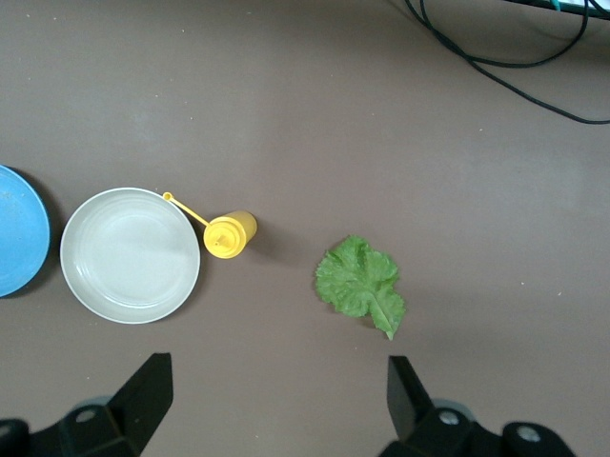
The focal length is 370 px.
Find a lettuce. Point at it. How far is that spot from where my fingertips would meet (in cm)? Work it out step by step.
Where the fingertips would meet: pixel (283, 364), depth: about 16.4 cm
Lettuce: pixel (356, 276), depth: about 55.8 cm
Ahead = object depth - fingertip depth = 55.8 - 16.4 = 39.4 cm
Right of the fingertips: about 8.6 cm
Down from the fingertips: about 1.1 cm
Distance = sqrt(ahead^2 + right^2 + down^2) = sqrt(39.4^2 + 8.6^2 + 1.1^2) = 40.3 cm
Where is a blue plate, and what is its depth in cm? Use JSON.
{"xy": [24, 219], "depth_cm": 53.0}
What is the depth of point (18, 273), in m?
0.536
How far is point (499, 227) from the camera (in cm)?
57.0
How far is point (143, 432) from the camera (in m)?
0.124
